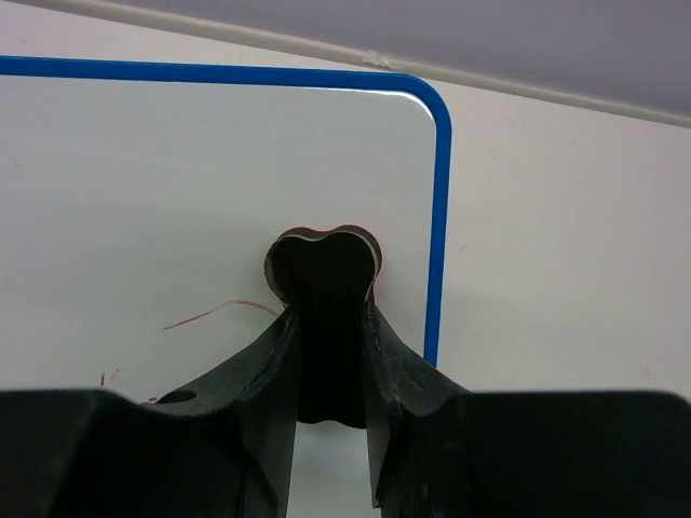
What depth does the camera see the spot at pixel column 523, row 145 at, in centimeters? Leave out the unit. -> 37
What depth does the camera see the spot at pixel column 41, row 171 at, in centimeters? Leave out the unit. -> 14
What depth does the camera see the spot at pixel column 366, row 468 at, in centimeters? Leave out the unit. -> 23
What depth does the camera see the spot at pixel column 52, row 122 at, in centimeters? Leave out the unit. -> 14
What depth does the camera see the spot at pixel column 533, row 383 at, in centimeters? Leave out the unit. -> 27
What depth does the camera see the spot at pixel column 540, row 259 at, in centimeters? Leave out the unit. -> 31
